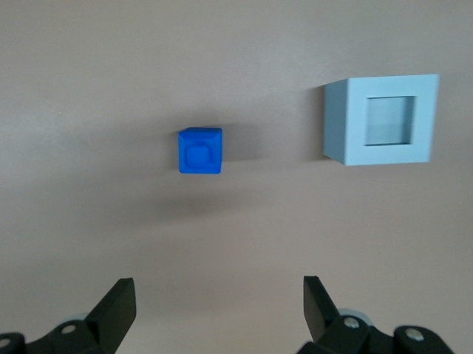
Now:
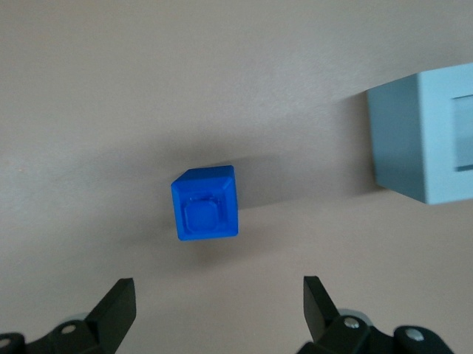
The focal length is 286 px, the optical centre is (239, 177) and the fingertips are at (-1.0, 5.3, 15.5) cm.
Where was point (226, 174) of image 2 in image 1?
[216, 131]
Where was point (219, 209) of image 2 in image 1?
[210, 154]
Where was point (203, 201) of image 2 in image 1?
[199, 146]
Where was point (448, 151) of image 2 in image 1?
[362, 132]
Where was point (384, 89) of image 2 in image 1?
[333, 86]
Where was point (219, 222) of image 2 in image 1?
[209, 162]
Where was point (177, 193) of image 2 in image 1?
[182, 139]
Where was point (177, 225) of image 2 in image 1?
[180, 161]
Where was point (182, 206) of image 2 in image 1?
[185, 148]
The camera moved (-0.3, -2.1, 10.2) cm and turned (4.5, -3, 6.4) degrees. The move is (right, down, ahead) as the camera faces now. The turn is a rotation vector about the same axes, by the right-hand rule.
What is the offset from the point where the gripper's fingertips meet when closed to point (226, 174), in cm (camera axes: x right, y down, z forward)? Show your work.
Same point in image 1: (216, 131)
Lens distortion: small
Corrected for the turn = (216, 131) rotated by (-4.5, 3, -6.4) degrees = (227, 156)
Parallax in y = 156 − 174 = -18 px
Pixels from centre = 156 − 177 = -21 px
Depth = (focal length × move down − pixels from centre × move ahead) / parallax = (286 × (-2.1) − (-21) × 10.2) / (-18) = (-600.6 − (-214.2)) / (-18) = -386.4 / (-18) = 21.5 cm
Right of the camera = (x − centre x) × depth / focal length = (226 − 239) × 21.5 / 286 = -1.0 cm
Down from the camera = (y − centre y) × depth / focal length = (174 − 177) × 21.5 / 286 = -0.2 cm
Offset = (right, down, depth) − fingertips = (-1.0, -0.2, 21.5) − (-1.0, 5.3, 15.5) = (0.0, -5.5, 6.0) cm
Between the fingers? no
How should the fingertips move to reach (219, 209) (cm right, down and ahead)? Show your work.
Same point in image 1: (210, 154)
Lens distortion: small
Corrected for the turn = (210, 154) rotated by (-4.5, 3, -6.4) degrees = (224, 179)
Parallax in y = 179 − 209 = -30 px
Pixels from centre = 179 − 177 = 2 px
Depth = (focal length × move down − pixels from centre × move ahead) / parallax = (286 × (-2.1) − 2 × 10.2) / (-30) = (-600.6 − 20.4) / (-30) = -621 / (-30) = 20.7 cm
Right of the camera = (x − centre x) × depth / focal length = (219 − 239) × 20.7 / 286 = -1.4 cm
Down from the camera = (y − centre y) × depth / focal length = (209 − 177) × 20.7 / 286 = 2.3 cm
Offset = (right, down, depth) − fingertips = (-1.4, 2.3, 20.7) − (-1.0, 5.3, 15.5) = (-0.4, -3.0, 5.2) cm
Between the fingers? no
